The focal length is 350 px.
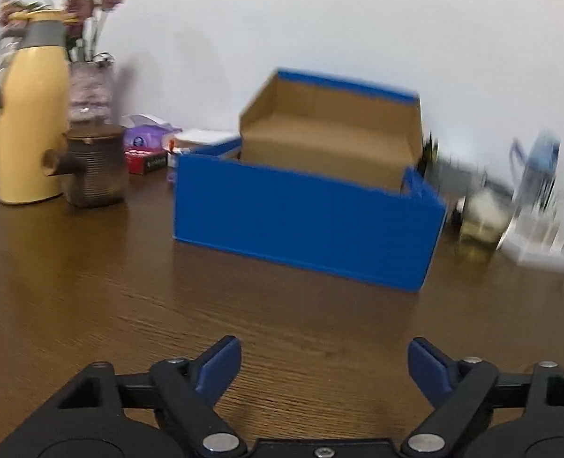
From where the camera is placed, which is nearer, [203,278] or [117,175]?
[203,278]

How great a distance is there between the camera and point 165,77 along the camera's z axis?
2.386ft

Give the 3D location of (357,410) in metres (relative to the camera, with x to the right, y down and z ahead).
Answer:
(0.047, 0.119, 0.206)

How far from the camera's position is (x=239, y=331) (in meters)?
0.270

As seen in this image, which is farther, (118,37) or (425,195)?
(118,37)

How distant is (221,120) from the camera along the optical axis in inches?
29.21

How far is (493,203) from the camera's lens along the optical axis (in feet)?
1.414

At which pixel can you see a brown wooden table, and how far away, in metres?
(81, 286), 0.290 metres

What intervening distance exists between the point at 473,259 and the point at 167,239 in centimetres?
41.9

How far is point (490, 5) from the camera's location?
0.526 m

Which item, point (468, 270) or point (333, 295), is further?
point (468, 270)

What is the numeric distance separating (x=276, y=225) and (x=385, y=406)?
20.5 centimetres

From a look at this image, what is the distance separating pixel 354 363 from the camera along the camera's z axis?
9.78 inches

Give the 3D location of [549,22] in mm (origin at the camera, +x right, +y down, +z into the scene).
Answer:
(547, -472, 494)

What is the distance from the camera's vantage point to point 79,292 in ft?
0.923

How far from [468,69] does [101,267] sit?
28.28 inches

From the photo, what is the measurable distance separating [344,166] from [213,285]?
0.278 metres

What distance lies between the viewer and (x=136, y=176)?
607 mm
